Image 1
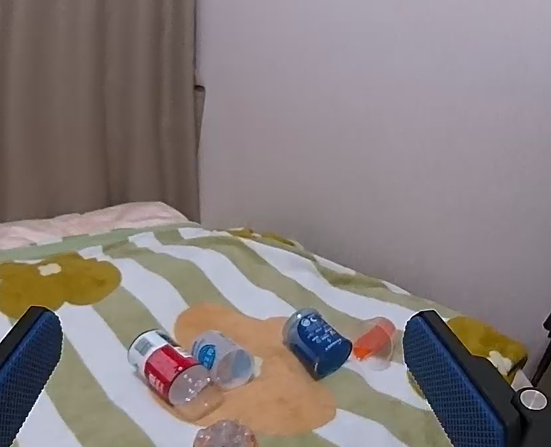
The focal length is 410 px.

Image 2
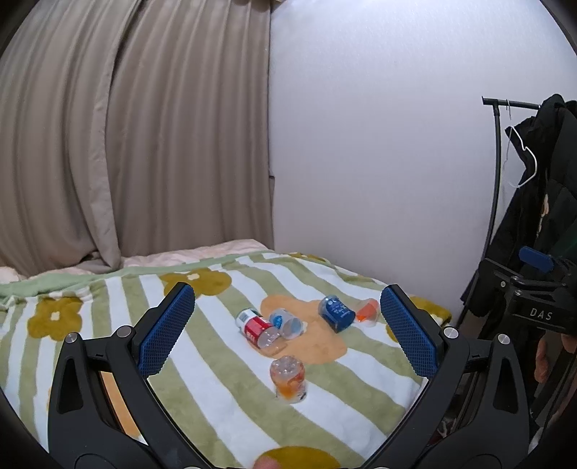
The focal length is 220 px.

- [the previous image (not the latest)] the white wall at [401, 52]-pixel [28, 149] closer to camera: white wall at [401, 52]
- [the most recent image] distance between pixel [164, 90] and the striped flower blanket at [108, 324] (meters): 1.083
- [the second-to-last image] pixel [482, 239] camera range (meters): 0.794
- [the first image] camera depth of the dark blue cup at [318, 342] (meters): 0.531
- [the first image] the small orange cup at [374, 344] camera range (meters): 0.584
